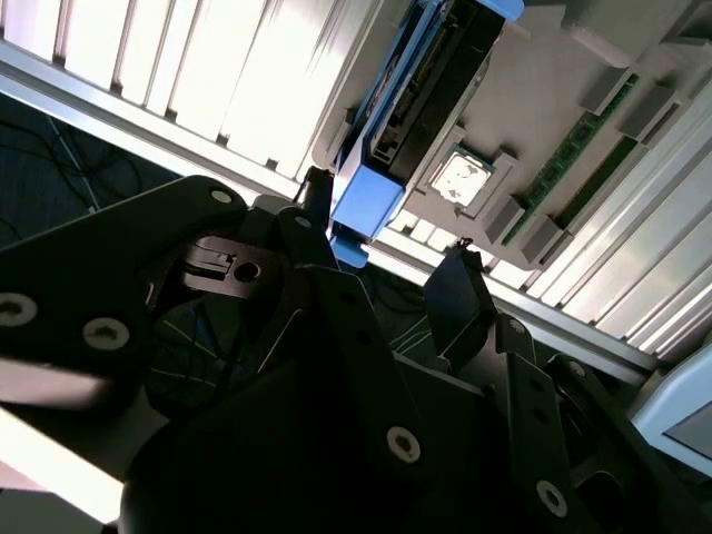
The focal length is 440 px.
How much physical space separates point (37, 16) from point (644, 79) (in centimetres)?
40.0

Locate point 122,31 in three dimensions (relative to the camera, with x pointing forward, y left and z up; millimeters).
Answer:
(288, 153, 154)

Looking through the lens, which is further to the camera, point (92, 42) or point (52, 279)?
point (92, 42)

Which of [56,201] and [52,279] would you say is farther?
[56,201]

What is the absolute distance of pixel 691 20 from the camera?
0.864ft

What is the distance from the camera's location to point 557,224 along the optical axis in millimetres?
336

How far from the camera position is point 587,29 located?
156 millimetres

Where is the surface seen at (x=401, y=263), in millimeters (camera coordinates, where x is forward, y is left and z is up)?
(372, -39, 1)

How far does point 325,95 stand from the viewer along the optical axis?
306 mm

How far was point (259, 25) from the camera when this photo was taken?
284 millimetres

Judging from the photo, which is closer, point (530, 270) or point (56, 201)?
point (530, 270)

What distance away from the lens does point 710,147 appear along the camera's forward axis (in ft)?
1.046

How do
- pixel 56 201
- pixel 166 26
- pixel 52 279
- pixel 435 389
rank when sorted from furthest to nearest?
pixel 56 201 → pixel 166 26 → pixel 435 389 → pixel 52 279

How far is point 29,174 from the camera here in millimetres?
1164

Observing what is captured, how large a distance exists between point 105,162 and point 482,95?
1.141m

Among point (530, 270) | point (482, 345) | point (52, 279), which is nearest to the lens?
point (52, 279)

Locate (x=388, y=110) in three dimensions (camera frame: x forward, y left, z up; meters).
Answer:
(0.174, -0.014, 0.061)

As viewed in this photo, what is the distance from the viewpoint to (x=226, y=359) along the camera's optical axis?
1.067 metres

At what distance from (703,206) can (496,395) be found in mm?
357

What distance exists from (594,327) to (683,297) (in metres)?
0.077

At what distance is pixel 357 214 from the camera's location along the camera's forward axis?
18.0 centimetres

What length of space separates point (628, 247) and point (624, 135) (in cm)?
10.1

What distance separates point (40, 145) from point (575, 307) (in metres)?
1.297
